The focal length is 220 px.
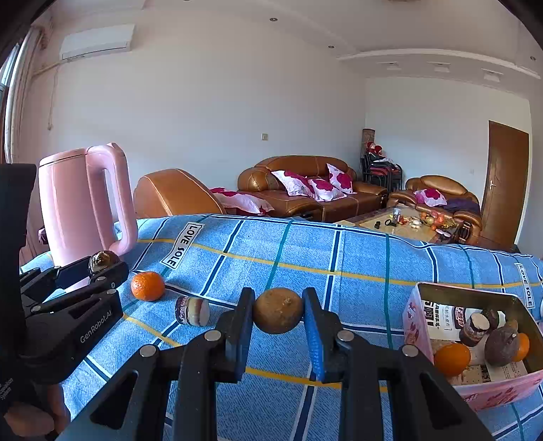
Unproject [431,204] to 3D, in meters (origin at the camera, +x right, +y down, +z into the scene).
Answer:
(2.311, -0.276, 2.532)

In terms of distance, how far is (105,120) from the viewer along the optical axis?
1.45 m

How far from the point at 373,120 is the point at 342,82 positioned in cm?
106.2

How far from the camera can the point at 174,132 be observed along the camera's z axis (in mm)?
1954

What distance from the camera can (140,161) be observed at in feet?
5.93

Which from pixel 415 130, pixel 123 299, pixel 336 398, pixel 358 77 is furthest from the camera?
pixel 358 77

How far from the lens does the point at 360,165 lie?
3.99 m

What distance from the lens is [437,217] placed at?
1.54 meters

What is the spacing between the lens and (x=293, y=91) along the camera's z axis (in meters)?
2.73

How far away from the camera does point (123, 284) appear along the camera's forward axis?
0.26 m

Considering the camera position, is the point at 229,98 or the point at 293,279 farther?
the point at 229,98

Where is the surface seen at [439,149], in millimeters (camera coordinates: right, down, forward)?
(3017, -1371, 2930)

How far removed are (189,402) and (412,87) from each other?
4858 mm

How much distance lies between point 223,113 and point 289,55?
1.45 meters

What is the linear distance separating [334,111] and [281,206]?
2475 mm

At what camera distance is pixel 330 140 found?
134.51 inches

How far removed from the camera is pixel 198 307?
0.20 metres

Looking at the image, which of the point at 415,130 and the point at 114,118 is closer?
the point at 114,118

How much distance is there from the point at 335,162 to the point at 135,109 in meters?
2.83

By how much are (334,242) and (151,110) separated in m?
2.23

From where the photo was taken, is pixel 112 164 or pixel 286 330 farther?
pixel 112 164

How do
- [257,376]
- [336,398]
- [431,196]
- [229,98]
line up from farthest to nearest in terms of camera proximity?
[431,196]
[229,98]
[257,376]
[336,398]

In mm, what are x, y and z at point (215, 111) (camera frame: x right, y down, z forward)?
(-628, -1223, 2163)
